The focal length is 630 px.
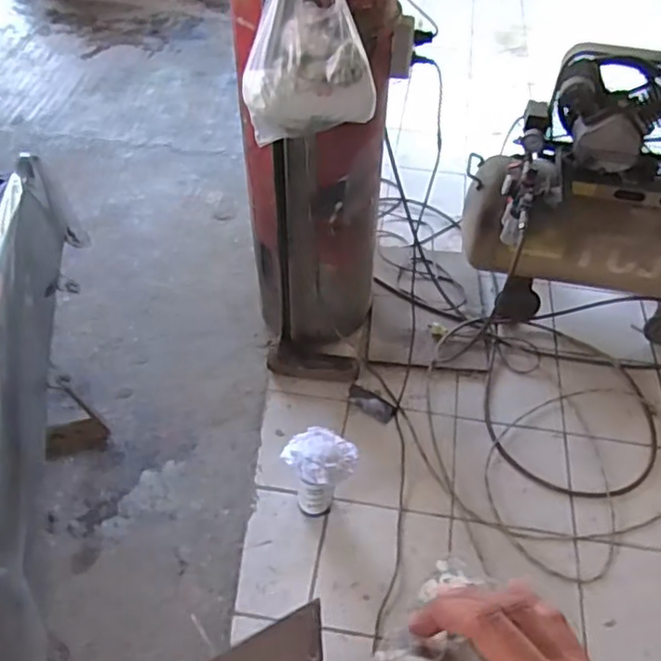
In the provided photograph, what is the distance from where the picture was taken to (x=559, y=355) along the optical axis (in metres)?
2.041

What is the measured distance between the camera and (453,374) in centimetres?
196.2

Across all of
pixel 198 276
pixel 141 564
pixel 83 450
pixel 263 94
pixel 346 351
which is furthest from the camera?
pixel 198 276

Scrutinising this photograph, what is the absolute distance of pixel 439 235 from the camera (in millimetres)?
2444

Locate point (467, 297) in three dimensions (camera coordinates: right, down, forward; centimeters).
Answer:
(47.9, -11.6, 219.3)

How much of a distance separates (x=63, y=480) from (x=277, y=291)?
77.0 cm

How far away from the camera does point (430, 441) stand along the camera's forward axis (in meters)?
1.798

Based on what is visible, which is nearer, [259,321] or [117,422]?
[117,422]

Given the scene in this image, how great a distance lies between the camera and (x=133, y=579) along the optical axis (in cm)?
154.6

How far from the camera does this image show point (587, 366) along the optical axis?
2008mm

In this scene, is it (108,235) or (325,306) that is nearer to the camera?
(325,306)

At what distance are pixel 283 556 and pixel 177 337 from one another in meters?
0.851

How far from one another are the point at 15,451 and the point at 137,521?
909 millimetres

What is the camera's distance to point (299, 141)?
1.477m

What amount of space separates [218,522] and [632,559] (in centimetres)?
102.9

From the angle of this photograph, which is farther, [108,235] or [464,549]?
[108,235]

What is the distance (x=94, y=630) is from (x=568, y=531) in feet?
3.810

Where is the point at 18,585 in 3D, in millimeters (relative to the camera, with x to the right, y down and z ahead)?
(-357, 291, 748)

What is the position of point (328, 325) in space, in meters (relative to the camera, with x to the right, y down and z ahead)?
(-0.006, -0.017, 1.978)

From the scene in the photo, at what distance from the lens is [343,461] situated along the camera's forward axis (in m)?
1.494

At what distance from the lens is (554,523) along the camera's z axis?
5.387 ft

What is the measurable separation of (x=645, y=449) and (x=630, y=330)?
519mm

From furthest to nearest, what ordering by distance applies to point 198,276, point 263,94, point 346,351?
point 198,276, point 346,351, point 263,94
